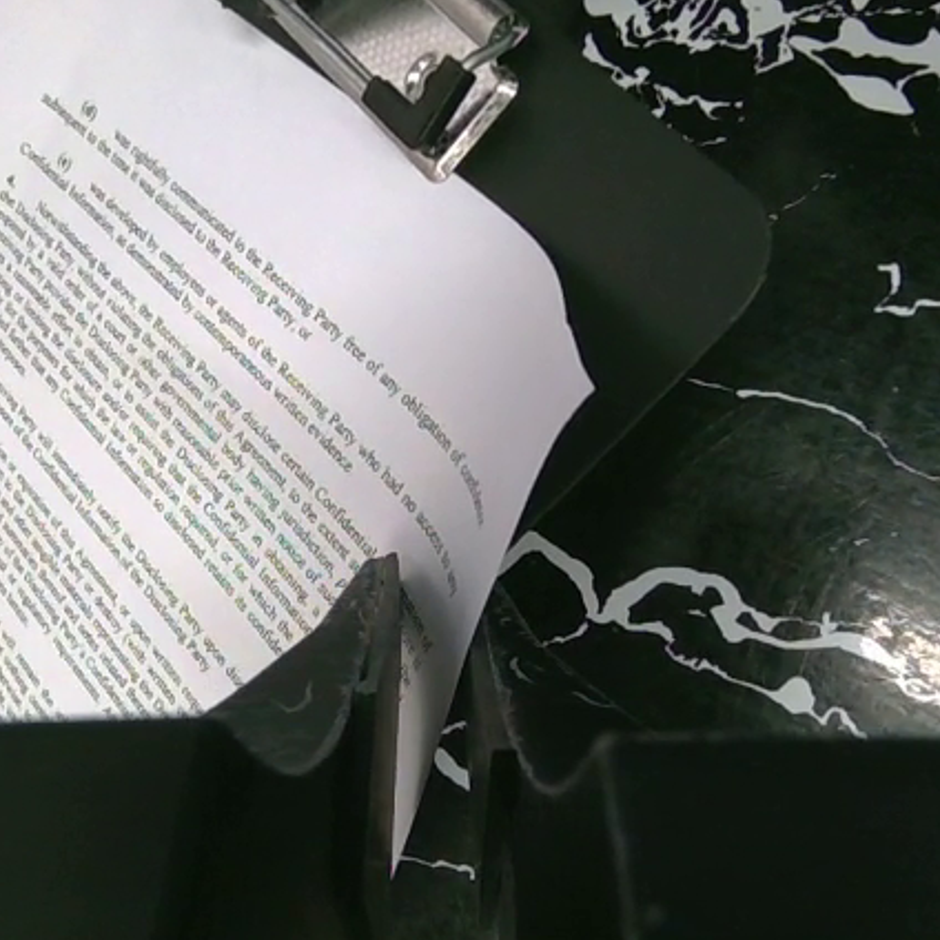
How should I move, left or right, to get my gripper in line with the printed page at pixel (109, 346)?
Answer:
The printed page at pixel (109, 346)? left.
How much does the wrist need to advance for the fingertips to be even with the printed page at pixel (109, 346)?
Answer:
Around 3.6 inches to go.
